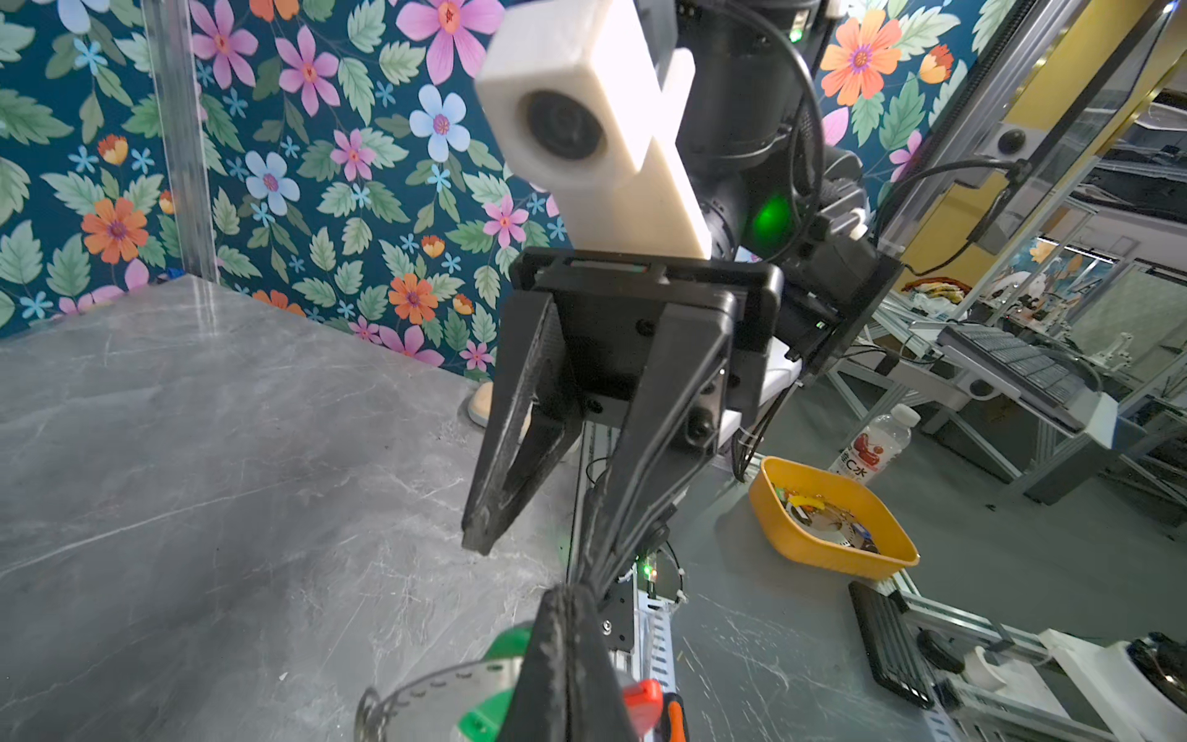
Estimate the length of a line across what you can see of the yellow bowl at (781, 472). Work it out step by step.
Real size ≈ 26.4 cm
Opposite edges: (749, 498), (914, 546)
Apparent size = sqrt((914 - 749)^2 + (546 - 498)^2) = 172 px
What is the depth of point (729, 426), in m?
0.17
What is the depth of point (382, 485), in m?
0.51
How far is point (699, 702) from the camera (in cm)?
43.5
